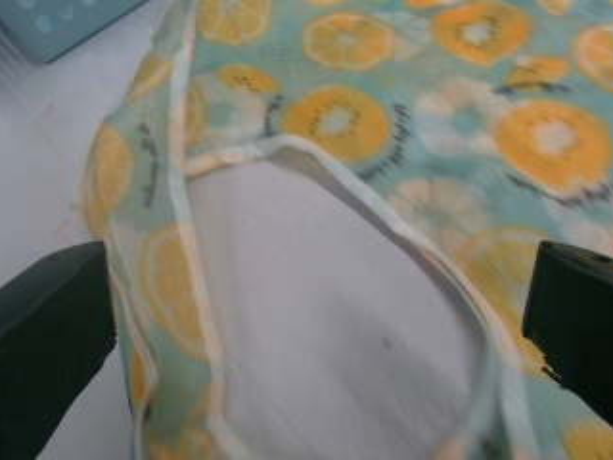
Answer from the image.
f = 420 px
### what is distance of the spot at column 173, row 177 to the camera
roughly 16.1 cm

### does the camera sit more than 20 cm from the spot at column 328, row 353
no

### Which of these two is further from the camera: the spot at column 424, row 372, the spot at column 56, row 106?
the spot at column 56, row 106

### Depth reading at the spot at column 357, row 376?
roughly 14.8 cm

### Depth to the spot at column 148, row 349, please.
roughly 12.4 cm

